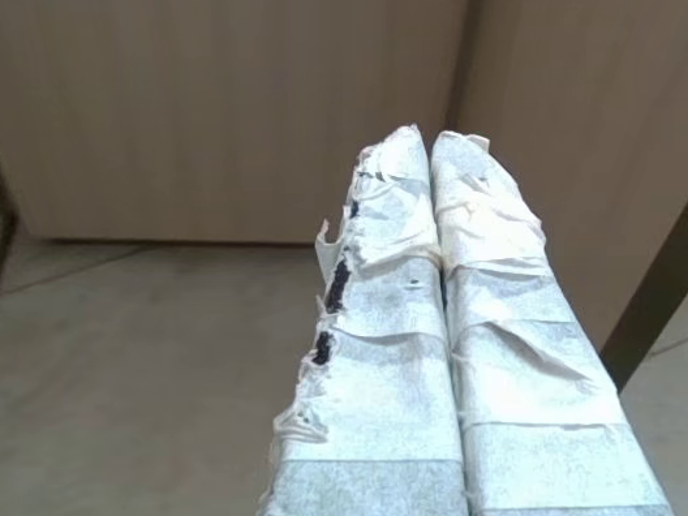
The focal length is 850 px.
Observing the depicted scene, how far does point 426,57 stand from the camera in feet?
2.252

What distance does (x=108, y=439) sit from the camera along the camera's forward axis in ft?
2.687

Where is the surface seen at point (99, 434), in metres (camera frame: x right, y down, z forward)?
(-0.235, 0.168, 0.822)

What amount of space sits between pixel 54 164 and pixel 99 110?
95mm

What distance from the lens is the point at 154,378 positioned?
85.9 centimetres

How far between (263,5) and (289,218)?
0.910 ft

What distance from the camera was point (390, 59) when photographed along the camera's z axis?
689 mm

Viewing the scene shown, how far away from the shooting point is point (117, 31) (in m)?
0.658

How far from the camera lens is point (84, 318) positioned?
2.930 ft

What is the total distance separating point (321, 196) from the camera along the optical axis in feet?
2.754

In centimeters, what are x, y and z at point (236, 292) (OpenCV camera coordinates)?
(-11.7, 3.5, 92.1)

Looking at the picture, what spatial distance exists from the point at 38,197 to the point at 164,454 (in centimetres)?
28.0

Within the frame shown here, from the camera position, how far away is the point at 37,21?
0.646 metres

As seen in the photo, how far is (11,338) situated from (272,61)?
0.417m

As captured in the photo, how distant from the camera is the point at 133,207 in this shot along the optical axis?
85.2cm

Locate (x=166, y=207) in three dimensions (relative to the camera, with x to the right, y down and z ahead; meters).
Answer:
(-0.180, -0.052, 0.853)

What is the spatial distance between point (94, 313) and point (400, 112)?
1.299ft
